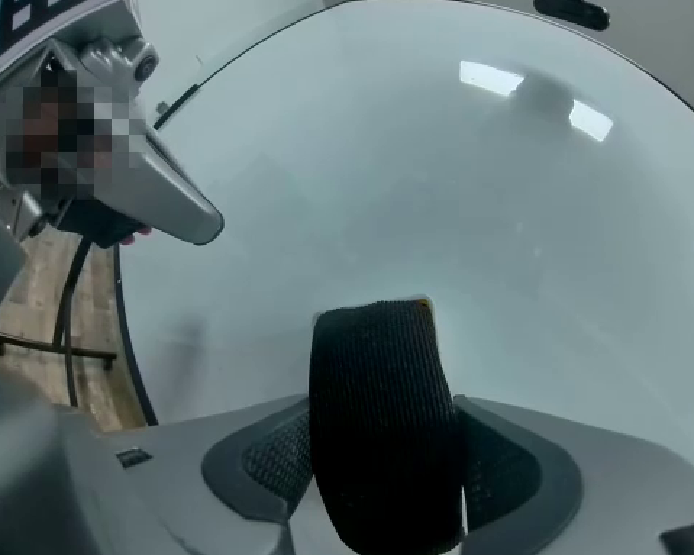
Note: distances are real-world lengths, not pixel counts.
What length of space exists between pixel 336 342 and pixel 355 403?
0.095 feet

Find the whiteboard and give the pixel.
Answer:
(506,177)

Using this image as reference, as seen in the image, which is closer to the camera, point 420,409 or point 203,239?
point 420,409

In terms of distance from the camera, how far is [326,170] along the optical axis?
0.162 meters

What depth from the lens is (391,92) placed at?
0.600 feet

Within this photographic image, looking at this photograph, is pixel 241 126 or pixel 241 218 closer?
pixel 241 218

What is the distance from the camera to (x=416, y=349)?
0.294ft

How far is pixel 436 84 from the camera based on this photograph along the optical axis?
176 mm

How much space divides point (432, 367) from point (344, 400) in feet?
0.138

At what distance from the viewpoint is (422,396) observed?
8.0cm

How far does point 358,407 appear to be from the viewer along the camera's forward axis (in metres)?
0.087

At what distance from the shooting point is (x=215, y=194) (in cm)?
20.1

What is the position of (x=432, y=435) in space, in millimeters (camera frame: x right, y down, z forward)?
(33, 65, 72)

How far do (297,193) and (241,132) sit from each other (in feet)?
0.508

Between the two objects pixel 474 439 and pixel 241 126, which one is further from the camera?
pixel 241 126

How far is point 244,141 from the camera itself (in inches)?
8.61

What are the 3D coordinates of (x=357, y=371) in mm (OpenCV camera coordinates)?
(4, 42, 93)

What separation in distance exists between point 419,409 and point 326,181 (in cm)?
15.6
